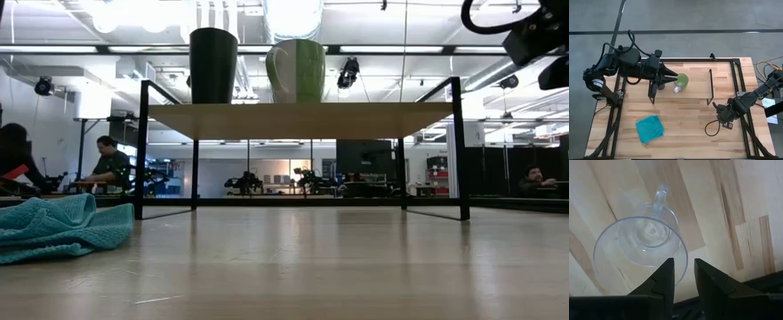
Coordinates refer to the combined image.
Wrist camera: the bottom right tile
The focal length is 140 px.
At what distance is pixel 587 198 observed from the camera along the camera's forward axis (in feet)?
0.565

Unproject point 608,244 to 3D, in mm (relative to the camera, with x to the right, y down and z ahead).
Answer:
(-93, 6, 197)

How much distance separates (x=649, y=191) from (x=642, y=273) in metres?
0.119

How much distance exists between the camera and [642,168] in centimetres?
16.1

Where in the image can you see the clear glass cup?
(641,249)

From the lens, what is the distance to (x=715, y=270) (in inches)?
3.33

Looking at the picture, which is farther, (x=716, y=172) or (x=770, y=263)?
(x=770, y=263)

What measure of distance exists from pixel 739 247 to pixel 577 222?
0.219 m

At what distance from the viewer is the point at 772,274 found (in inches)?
8.65

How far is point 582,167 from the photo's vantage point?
0.522 feet

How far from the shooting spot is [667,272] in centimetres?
7.8

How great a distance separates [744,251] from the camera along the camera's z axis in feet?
0.675

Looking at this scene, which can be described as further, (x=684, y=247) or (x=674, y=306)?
(x=674, y=306)

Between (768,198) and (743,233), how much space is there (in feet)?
0.167

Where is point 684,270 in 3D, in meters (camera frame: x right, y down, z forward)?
(0.013, 0.044, 0.211)

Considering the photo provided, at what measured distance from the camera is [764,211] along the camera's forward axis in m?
0.183

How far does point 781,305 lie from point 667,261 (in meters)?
0.069

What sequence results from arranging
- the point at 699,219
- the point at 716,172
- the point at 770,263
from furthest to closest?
the point at 770,263 → the point at 699,219 → the point at 716,172
